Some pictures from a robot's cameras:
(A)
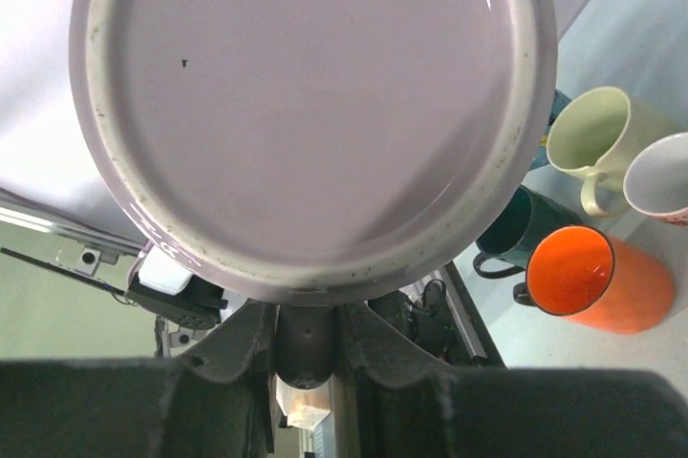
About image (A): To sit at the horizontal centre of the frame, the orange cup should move left.
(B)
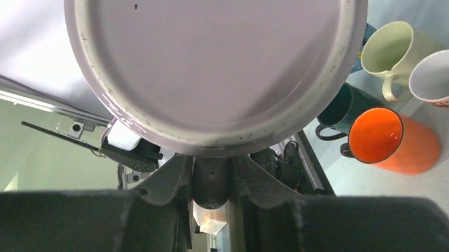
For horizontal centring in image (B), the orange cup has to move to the left.
